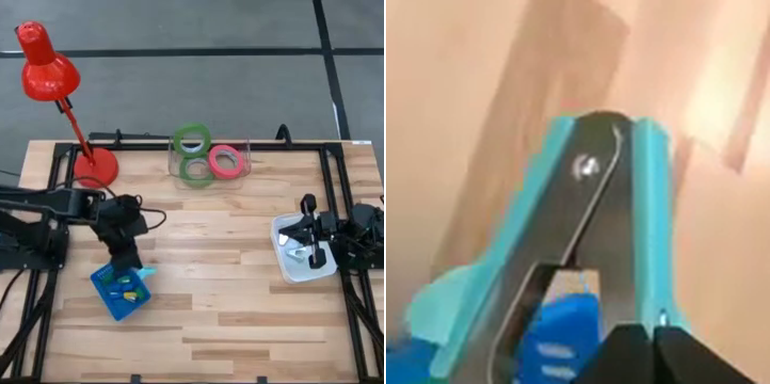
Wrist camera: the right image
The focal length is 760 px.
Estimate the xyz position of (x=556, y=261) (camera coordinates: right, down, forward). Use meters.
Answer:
(-0.004, 0.012, 0.128)

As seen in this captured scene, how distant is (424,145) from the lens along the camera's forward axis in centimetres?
24.2

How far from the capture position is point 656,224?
12.4 cm

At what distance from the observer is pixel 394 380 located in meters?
0.174

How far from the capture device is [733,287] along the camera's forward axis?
13.56 inches

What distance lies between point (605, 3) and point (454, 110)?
80 mm

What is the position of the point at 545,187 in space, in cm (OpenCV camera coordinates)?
(-0.6, -0.1, 13.2)

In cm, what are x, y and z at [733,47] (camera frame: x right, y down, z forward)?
(7.0, -6.4, 34.0)

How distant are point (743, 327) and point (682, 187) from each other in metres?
0.078

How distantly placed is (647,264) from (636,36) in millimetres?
195

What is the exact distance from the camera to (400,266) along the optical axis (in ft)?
0.780

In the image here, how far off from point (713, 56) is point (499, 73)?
0.370ft

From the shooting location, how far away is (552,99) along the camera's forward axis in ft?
0.903

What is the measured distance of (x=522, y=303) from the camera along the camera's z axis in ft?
0.427

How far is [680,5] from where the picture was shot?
31.7cm

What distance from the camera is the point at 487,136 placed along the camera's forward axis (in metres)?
0.258
